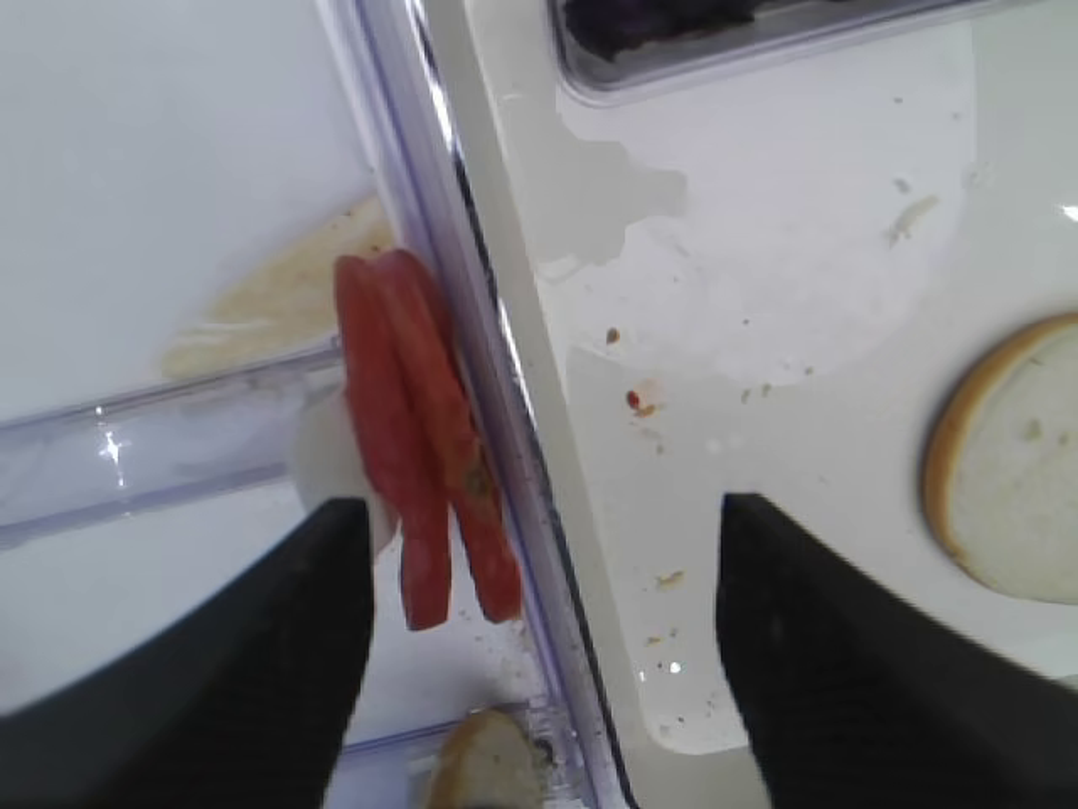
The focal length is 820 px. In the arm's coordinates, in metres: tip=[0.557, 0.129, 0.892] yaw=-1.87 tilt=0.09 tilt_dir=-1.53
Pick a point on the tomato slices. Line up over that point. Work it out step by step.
Tomato slices: pixel (421, 455)
Where the gripper would land: (506, 336)
Offset right in the picture ≈ -0.022 m
Offset up in the picture ≈ -0.015 m
Picture right, in the arm's axes = (cos(yaw), sin(yaw)) = (cos(-1.87), sin(-1.87)) = (-0.295, -0.956)
Picture up, in the arm's axes = (-sin(yaw), cos(yaw)) = (0.956, -0.295)
Move = offset right × picture right + offset up × picture up = -0.022 × (-0.295, -0.956) + (-0.015) × (0.956, -0.295) = (-0.008, 0.025) m
Goal = tip + move = (0.557, 0.129) + (-0.008, 0.025) = (0.549, 0.154) m
Distance to move = √((-0.008)² + 0.025²) = 0.026 m
Lined up to begin with (within 0.02 m)? 0.026 ≥ 0.02, so no
